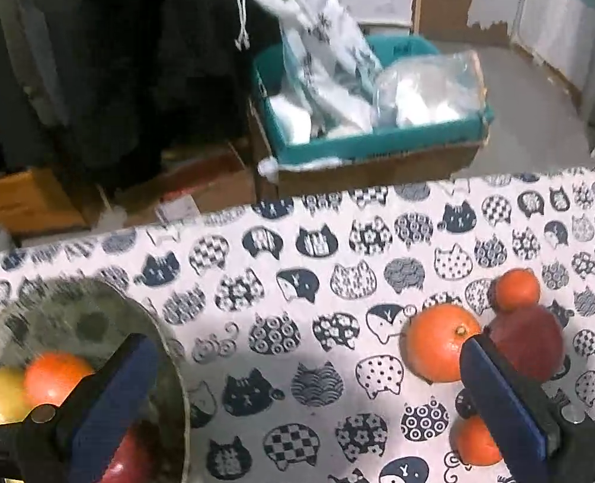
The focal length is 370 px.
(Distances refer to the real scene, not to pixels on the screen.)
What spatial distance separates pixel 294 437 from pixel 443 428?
0.119 metres

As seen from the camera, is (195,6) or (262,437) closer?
(262,437)

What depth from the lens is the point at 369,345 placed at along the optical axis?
11.21 inches

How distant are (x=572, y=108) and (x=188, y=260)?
5.463 feet

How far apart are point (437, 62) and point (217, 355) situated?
19.05 inches

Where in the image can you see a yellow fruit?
(2, 394)

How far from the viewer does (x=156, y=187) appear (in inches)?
27.91

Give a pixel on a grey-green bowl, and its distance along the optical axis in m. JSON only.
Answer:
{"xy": [31, 323], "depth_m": 0.292}

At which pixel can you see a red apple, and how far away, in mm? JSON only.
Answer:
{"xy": [126, 471], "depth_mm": 184}

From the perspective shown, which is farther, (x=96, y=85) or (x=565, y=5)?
(x=565, y=5)

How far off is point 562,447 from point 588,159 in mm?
1413

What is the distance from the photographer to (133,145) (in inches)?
20.28

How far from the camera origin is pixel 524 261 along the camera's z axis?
33.2 cm

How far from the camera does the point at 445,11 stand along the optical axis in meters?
1.336

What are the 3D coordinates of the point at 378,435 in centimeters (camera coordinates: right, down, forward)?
(6.0, 14.6, 24.0)

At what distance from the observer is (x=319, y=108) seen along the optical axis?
0.516 m

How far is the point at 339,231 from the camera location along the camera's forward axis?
339 millimetres

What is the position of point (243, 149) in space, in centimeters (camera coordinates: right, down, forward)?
(-11.2, -19.1, 73.3)

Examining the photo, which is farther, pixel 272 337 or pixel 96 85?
pixel 96 85

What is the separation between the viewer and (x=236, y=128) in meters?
0.701
